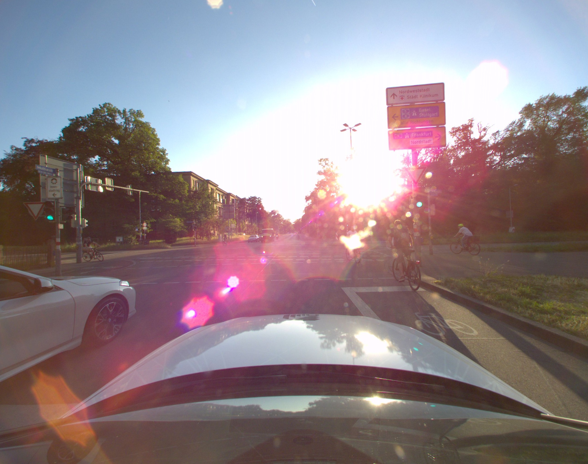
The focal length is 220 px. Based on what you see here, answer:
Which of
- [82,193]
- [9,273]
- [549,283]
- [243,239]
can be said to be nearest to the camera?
[9,273]

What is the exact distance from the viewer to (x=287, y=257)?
1375cm

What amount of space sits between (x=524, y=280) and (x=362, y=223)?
122 feet

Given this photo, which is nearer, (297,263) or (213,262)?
(297,263)

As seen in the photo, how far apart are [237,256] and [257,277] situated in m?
7.48

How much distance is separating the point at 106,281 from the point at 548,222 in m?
55.8

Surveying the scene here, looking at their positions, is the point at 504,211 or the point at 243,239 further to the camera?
the point at 243,239

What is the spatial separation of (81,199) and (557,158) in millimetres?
57897

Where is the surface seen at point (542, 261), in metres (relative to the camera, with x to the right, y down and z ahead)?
(9.49, 1.18, 8.55)

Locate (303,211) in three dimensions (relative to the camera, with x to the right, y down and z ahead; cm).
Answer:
(121, -461, 5240)

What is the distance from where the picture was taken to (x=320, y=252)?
15784 mm

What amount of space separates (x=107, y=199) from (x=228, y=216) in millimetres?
19201

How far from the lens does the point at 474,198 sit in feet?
113

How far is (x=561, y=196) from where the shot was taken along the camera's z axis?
33587 mm

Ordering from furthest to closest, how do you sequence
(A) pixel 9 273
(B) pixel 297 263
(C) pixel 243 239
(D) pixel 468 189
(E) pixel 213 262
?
(C) pixel 243 239 → (D) pixel 468 189 → (E) pixel 213 262 → (B) pixel 297 263 → (A) pixel 9 273

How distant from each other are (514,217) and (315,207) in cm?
3820

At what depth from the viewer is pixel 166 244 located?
98.1 ft

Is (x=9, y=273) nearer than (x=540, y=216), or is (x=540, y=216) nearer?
(x=9, y=273)

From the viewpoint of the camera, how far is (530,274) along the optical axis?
5.79 m

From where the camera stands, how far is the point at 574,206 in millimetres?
36137

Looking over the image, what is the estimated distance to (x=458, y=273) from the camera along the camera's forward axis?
6.87 m

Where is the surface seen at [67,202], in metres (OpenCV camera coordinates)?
(-14.87, -1.78, 14.19)

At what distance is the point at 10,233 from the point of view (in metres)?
41.9
